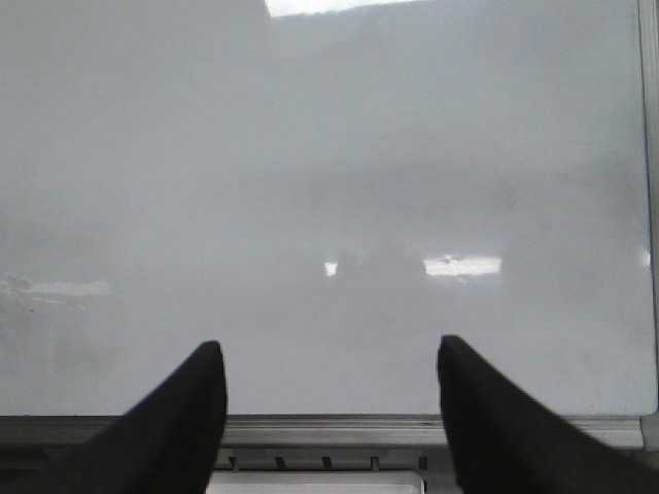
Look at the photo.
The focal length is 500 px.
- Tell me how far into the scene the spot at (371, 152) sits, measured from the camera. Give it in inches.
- 12.1 in
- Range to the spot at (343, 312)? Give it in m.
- 0.311 m
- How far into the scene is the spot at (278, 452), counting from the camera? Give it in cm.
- 32.7 cm
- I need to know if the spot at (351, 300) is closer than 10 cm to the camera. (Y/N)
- N
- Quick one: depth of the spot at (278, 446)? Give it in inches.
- 12.4 in
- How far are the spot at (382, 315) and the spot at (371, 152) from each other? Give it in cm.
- 10.0 cm
